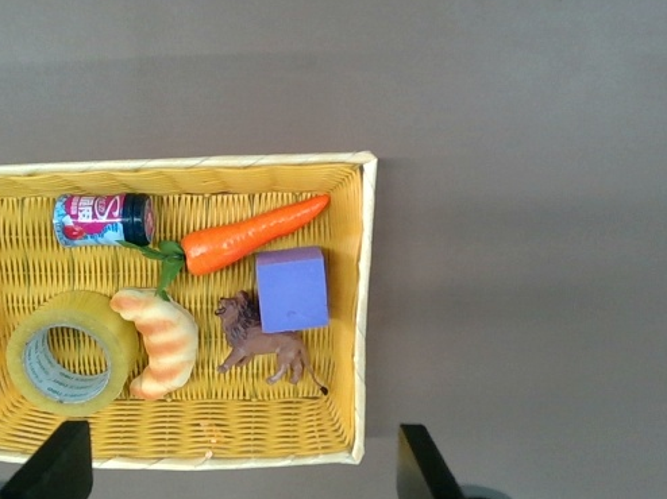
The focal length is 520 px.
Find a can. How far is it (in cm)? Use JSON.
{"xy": [87, 220], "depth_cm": 45.4}
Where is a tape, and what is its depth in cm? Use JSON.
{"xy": [62, 321], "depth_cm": 47.4}
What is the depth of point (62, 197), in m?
0.46
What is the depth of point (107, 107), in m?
0.48
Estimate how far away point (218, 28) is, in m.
0.47
